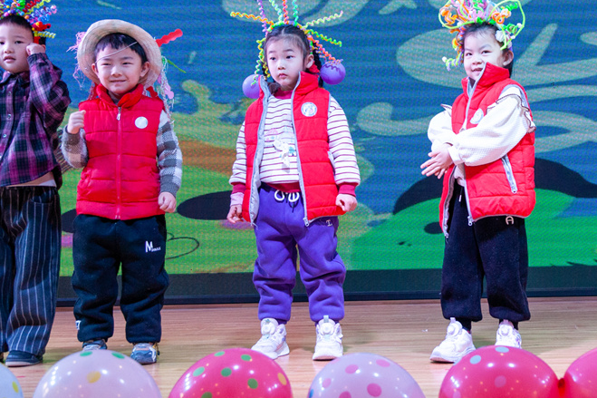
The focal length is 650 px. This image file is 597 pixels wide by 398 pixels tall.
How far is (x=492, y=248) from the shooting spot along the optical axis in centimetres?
219

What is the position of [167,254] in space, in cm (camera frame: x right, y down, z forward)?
(-72, 30, 354)

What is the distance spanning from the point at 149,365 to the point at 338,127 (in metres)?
1.07

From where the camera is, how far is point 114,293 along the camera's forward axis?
2325mm

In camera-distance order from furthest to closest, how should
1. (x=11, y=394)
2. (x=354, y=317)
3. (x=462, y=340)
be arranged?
(x=354, y=317) > (x=462, y=340) > (x=11, y=394)

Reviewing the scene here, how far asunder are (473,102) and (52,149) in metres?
1.51

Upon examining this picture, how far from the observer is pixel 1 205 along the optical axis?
2258 mm

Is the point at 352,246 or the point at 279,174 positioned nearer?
the point at 279,174

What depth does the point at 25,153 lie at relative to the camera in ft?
7.36

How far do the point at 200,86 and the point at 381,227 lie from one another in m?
1.26

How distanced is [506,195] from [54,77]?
161cm

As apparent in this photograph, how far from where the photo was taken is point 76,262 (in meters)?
2.28

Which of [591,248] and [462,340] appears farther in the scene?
[591,248]

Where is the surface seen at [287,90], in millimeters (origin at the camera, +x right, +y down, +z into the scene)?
(-41, -412, 2459)

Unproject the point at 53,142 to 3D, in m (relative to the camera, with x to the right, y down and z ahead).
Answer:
(-0.89, -0.21, 2.36)

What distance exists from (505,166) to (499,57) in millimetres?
395

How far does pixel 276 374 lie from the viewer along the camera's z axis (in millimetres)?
1346

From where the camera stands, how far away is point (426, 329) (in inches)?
108

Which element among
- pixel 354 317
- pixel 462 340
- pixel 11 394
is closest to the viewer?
pixel 11 394

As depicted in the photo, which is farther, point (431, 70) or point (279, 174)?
point (431, 70)

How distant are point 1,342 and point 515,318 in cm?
178

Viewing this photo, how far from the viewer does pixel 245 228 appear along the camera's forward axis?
358cm

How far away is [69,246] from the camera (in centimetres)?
354
